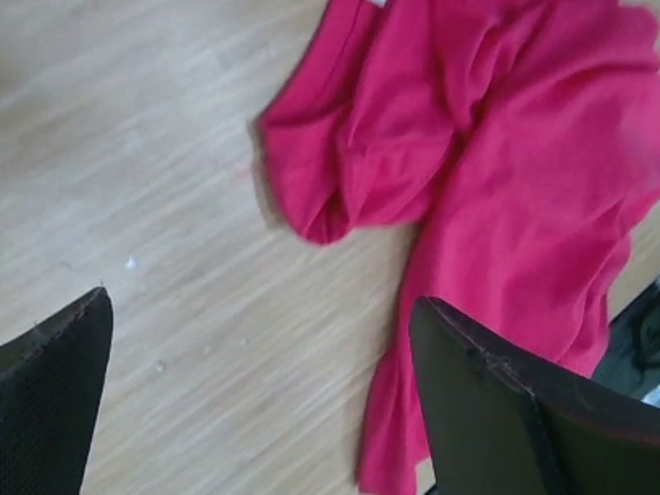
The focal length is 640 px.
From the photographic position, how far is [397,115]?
31.4 cm

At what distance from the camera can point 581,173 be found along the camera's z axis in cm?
38.5

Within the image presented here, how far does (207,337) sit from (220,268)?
0.035m

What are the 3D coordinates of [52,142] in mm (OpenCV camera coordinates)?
(-109, -41, 239)

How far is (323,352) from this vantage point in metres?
0.355

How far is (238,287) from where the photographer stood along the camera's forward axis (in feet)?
1.016

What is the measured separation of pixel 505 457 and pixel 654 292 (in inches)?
20.77

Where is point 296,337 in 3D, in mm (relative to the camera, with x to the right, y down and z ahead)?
(-19, 48, 341)

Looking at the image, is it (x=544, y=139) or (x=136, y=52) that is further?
(x=544, y=139)

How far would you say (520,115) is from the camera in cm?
34.6

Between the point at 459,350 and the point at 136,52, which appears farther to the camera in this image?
the point at 136,52

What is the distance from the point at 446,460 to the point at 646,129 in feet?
1.150

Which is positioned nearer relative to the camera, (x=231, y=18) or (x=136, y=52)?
(x=136, y=52)

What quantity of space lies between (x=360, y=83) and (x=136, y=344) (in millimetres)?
160

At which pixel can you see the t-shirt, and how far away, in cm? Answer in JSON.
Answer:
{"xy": [488, 124], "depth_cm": 33.7}

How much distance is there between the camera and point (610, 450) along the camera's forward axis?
0.068m

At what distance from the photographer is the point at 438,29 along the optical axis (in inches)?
12.83

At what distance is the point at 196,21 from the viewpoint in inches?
10.23
